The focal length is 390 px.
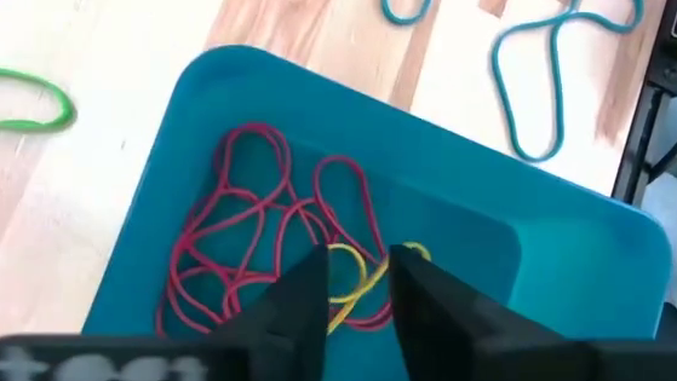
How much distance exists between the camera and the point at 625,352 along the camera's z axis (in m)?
0.037

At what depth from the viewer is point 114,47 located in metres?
0.166

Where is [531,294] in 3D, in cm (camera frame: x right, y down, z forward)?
(10.0, 5.4, 20.5)

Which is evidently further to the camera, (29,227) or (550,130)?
(550,130)

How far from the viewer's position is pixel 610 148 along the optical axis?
0.745ft

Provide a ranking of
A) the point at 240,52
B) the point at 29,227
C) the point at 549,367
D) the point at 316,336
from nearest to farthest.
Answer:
1. the point at 549,367
2. the point at 316,336
3. the point at 240,52
4. the point at 29,227

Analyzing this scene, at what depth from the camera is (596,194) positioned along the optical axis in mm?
144

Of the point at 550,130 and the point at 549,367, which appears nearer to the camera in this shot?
the point at 549,367

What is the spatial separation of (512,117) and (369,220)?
3.79 inches

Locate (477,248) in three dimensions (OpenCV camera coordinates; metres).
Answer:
(0.071, 0.030, 0.203)

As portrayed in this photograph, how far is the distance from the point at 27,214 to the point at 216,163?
7.9 centimetres

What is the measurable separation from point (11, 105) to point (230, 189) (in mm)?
95

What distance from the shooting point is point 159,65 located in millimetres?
170

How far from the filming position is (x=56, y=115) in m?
0.160

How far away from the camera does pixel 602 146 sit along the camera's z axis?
0.226m

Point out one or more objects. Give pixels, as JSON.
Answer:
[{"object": "yellow band", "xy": [355, 277]}]

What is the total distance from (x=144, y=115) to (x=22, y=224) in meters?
0.066

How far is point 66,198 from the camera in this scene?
16.0 cm
